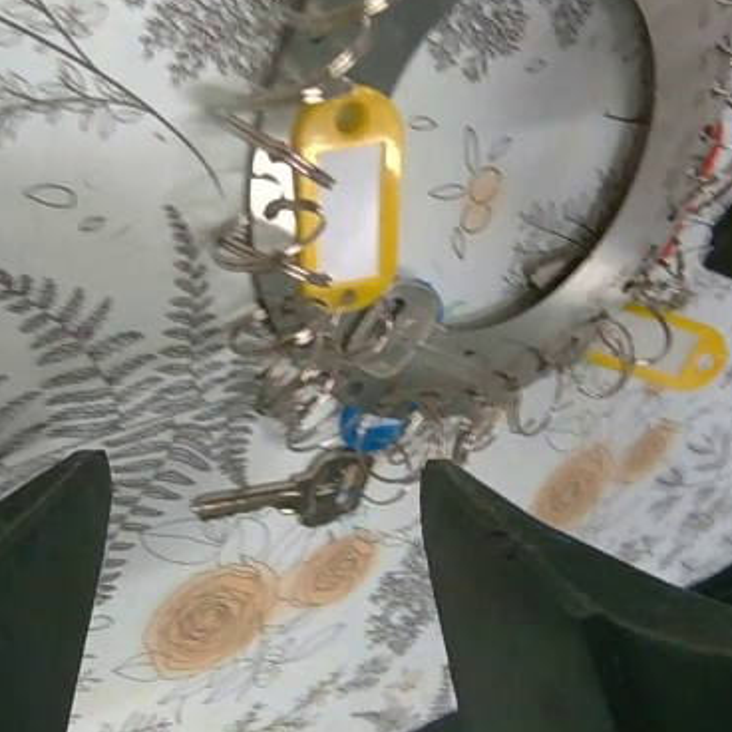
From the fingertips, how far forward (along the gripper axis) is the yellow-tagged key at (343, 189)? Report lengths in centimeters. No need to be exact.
It's 5 cm.
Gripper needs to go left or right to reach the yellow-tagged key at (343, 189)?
right
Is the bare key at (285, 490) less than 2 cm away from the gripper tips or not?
No.
